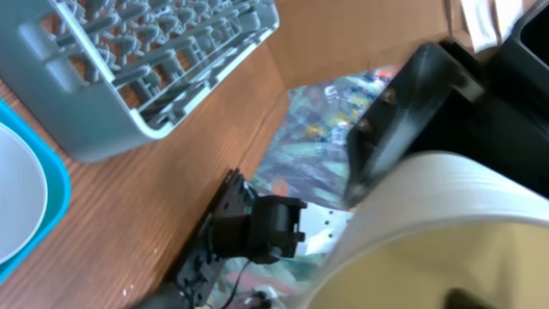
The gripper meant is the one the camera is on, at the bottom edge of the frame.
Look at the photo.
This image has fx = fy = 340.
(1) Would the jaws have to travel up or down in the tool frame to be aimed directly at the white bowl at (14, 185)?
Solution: down
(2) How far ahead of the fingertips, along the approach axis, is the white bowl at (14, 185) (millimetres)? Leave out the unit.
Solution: 181
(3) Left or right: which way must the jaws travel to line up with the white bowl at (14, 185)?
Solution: left
